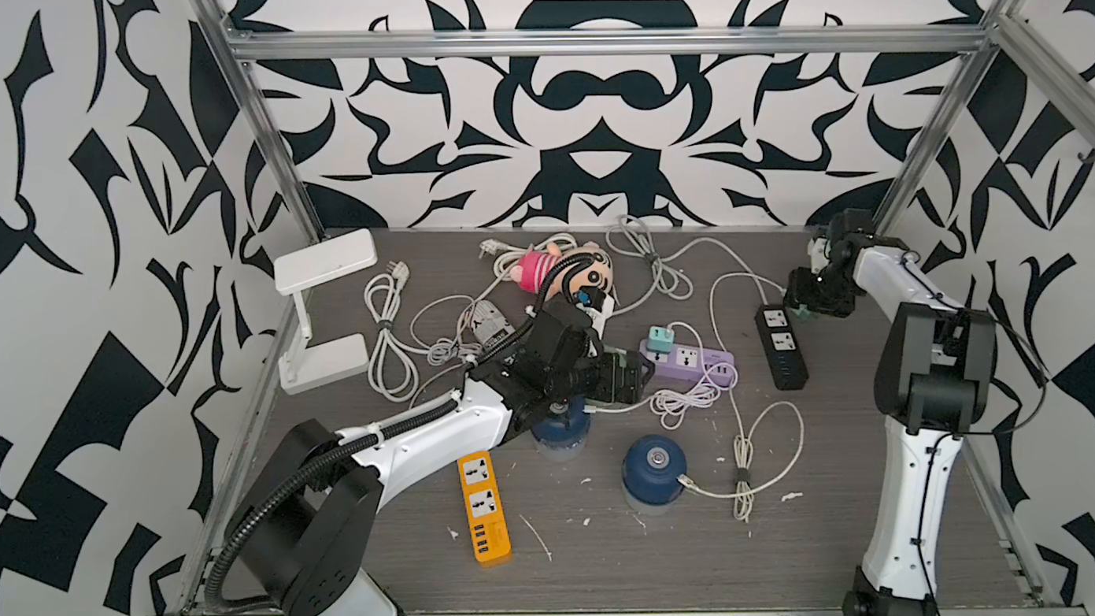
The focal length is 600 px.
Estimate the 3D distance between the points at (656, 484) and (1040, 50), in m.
0.805
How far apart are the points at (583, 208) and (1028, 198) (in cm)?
73.2
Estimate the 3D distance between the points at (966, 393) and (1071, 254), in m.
0.353
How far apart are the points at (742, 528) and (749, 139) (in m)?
0.677
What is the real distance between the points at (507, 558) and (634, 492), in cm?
19.6
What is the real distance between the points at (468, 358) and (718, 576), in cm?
46.8
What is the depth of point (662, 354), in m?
1.002
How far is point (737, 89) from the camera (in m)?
1.024
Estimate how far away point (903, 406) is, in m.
0.634
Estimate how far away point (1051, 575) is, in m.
0.845
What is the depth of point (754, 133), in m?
1.093
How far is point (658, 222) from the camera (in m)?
1.243
